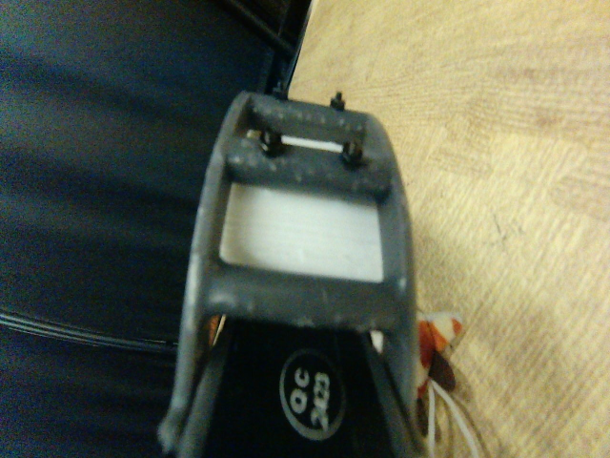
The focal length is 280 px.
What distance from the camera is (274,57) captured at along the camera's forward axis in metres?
0.54

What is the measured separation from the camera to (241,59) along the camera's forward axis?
52.1 cm

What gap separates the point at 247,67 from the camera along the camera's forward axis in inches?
20.74

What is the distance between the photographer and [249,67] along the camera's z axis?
52.8 cm

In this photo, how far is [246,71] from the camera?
52.7cm
